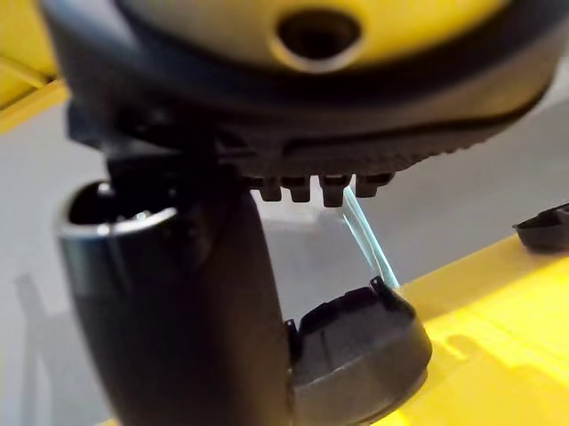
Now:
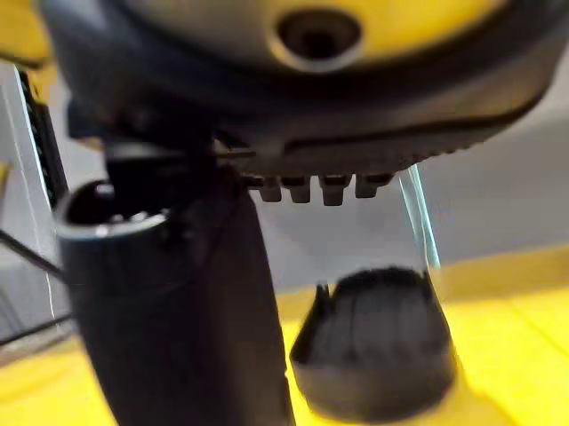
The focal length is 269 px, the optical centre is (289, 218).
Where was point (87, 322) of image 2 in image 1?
on the gripper
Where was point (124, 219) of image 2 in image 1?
on the gripper
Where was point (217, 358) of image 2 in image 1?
on the gripper
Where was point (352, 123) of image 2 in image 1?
on the gripper
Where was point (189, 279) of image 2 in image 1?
on the gripper
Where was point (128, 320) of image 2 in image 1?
on the gripper
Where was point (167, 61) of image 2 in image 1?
on the gripper
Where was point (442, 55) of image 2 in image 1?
on the gripper
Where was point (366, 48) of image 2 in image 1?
moved
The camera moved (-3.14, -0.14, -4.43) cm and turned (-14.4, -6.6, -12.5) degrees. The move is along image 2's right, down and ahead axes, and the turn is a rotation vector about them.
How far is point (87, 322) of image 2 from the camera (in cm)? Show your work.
In image 1: it moves with the camera, so can't triangulate
Estimated depth ~ 4.6 cm
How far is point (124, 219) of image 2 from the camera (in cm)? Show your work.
In image 1: it moves with the camera, so can't triangulate
Estimated depth ~ 4.6 cm
